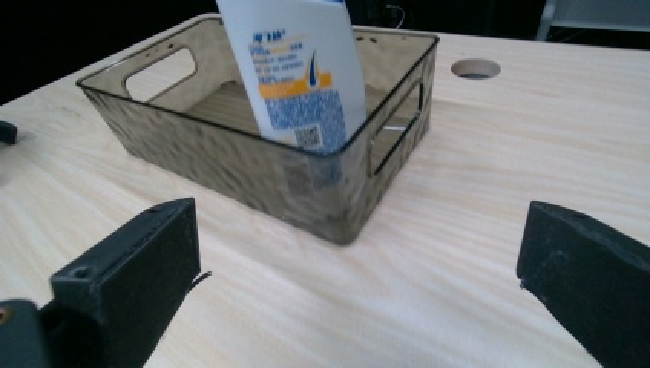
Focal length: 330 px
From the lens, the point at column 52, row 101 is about 0.46 m away.
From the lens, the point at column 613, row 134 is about 0.25 m away.
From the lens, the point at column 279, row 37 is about 0.15 m away.
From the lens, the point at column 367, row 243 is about 0.22 m away.
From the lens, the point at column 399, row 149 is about 0.24 m away.
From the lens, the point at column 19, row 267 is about 0.24 m away.
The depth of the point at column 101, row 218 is 0.27 m.
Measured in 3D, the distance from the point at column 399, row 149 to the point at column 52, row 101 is 0.49 m.
